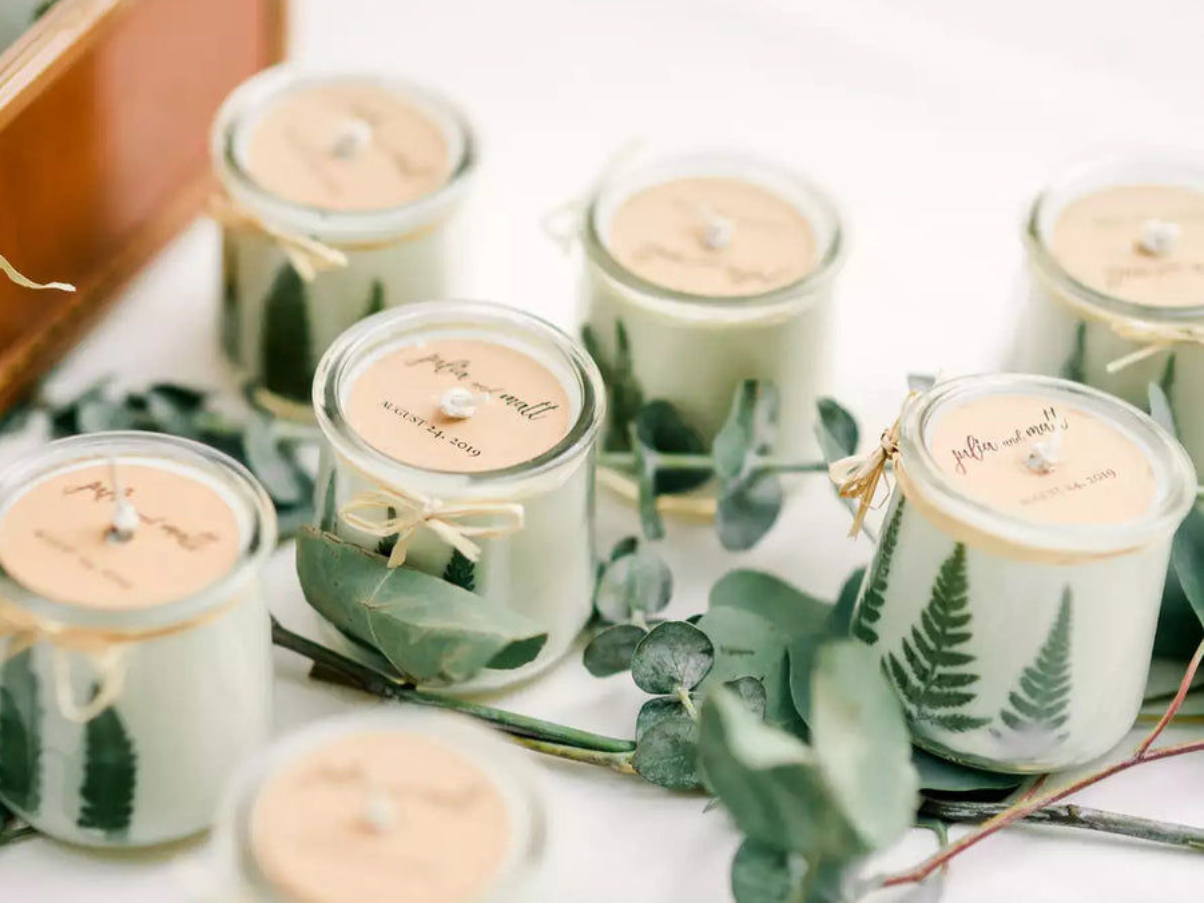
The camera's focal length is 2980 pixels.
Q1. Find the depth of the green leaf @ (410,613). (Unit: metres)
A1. ~0.689 metres.

